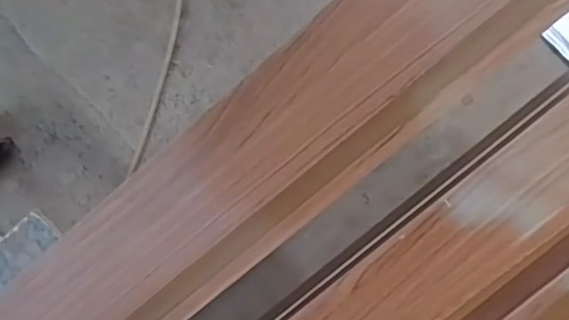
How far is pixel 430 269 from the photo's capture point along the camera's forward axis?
1.599 feet

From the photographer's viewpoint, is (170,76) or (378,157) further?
(170,76)

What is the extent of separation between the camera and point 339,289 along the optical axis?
498 millimetres

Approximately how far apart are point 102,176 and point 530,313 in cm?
57.8

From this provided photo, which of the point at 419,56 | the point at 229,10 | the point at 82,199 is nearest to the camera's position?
the point at 419,56

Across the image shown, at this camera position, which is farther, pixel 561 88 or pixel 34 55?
pixel 34 55

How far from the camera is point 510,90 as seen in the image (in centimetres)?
72.0

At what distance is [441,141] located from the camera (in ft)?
2.444

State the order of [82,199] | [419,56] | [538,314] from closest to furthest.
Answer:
[419,56] → [538,314] → [82,199]

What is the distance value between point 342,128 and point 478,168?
137 mm

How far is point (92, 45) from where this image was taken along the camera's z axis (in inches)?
28.94

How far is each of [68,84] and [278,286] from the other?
1.360 ft

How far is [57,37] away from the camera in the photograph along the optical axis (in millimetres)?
735

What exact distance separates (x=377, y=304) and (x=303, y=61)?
0.230 metres

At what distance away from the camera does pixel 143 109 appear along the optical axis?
75.4cm

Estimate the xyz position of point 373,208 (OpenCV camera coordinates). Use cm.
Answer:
(12.4, 6.8, 76.0)

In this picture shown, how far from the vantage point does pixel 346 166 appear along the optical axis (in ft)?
1.460

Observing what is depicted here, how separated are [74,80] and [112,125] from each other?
0.264 feet

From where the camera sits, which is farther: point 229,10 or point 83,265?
point 229,10

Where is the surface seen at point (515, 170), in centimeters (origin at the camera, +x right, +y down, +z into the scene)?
(20.2, 0.9, 48.0)

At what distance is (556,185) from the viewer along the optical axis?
47.9cm

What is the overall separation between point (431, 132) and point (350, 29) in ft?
1.153

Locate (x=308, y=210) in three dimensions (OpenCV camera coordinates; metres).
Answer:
(0.020, 0.043, 0.455)
